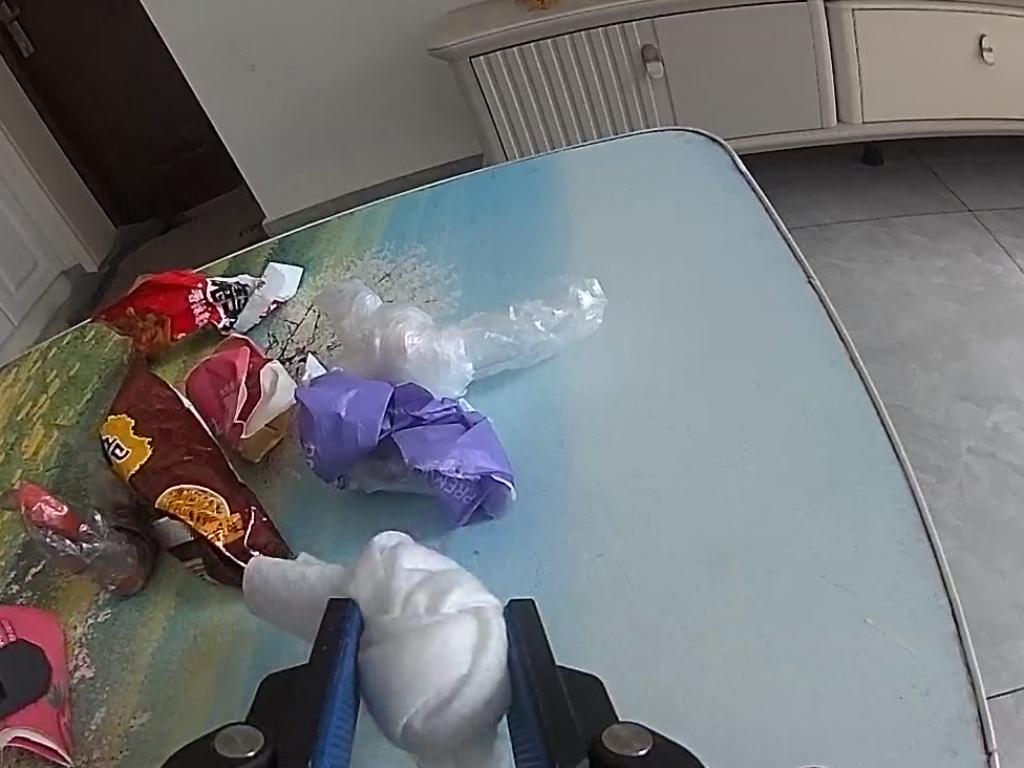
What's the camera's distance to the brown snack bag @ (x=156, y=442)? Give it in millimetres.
202
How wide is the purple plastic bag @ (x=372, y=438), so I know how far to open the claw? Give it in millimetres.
30
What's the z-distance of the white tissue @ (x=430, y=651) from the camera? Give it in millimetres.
106
